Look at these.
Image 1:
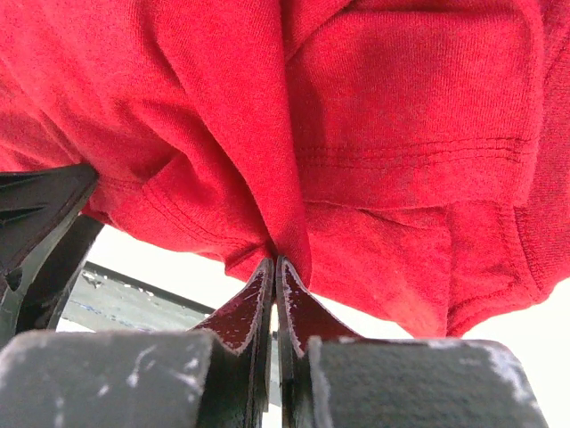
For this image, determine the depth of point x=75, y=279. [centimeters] 19.6 centimetres
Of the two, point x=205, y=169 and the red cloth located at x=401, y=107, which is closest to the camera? The red cloth located at x=401, y=107
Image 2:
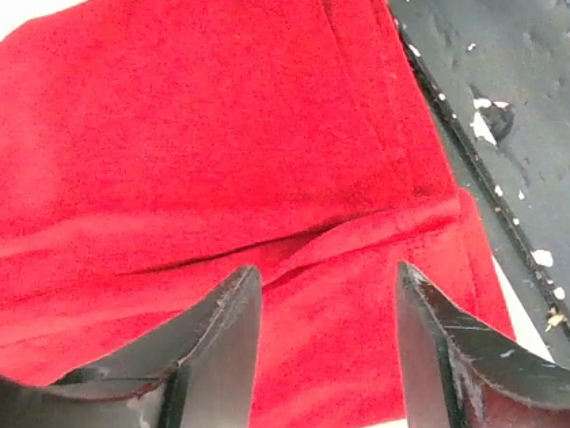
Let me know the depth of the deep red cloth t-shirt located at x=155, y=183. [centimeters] 24.7 centimetres
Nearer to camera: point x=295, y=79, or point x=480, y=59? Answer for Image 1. Point x=480, y=59
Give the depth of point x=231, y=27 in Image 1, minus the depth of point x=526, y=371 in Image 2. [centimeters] 3.5 centimetres
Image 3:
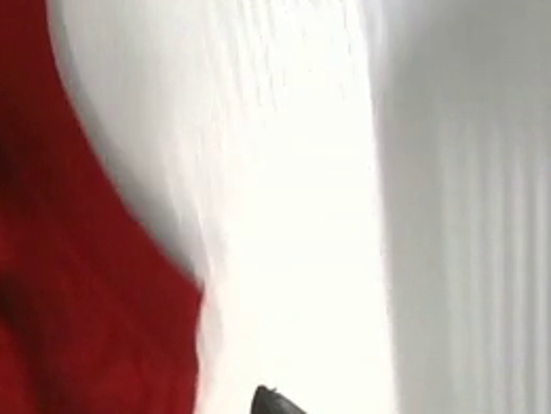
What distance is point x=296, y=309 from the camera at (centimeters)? 22.8 centimetres
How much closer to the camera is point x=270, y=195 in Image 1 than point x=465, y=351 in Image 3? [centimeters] 10.3 centimetres
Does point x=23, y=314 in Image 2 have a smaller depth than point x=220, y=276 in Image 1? No
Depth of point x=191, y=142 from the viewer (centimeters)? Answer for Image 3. 21.1 centimetres
